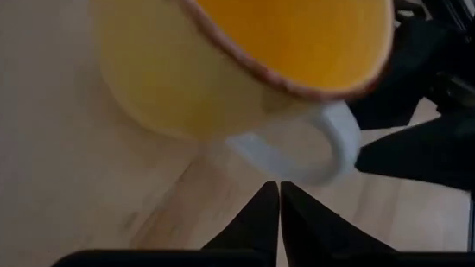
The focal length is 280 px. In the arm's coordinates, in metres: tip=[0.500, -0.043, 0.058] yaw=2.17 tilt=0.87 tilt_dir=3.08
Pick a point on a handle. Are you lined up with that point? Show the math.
Handle: at (334, 121)
Going straight down, the gripper lands at: (215, 206)
Error right in the image ≈ 0.003 m
Error up in the image ≈ 0.022 m
Image right, in the arm's axes = (cos(yaw), sin(yaw)) = (cos(2.17), sin(2.17)) = (-0.564, 0.826)
Image up, in the arm's axes = (-sin(yaw), cos(yaw)) = (-0.826, -0.564)
Move = error right × image right + error up × image up = 0.003 × (-0.564, 0.826) + 0.022 × (-0.826, -0.564) = (-0.020, -0.010) m
Goal = tip + move = (0.500, -0.043) + (-0.020, -0.010) = (0.480, -0.053) m
Length of the move = √((-0.020)² + (-0.010)²) = 0.022 m
Lined up (within 0.02 m)? 0.022 ≥ 0.02, so no
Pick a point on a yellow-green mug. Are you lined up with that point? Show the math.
Yellow-green mug: at (227, 60)
Going straight down, the gripper lands at: (215, 206)
Error right in the image ≈ -0.047 m (as if seen from straight overhead; perspective puts the point's pixel right of the landing spot)
Error up in the image ≈ 0.020 m
Image right, in the arm's axes = (cos(yaw), sin(yaw)) = (cos(2.17), sin(2.17)) = (-0.564, 0.826)
Image up, in the arm's axes = (-sin(yaw), cos(yaw)) = (-0.826, -0.564)
Move = error right × image right + error up × image up = -0.047 × (-0.564, 0.826) + 0.020 × (-0.826, -0.564) = (0.010, -0.050) m
Goal = tip + move = (0.500, -0.043) + (0.010, -0.050) = (0.510, -0.093) m
Length of the move = √(0.010² + (-0.050)²) = 0.051 m
Lined up (within 0.02 m)? 0.051 ≥ 0.02, so no
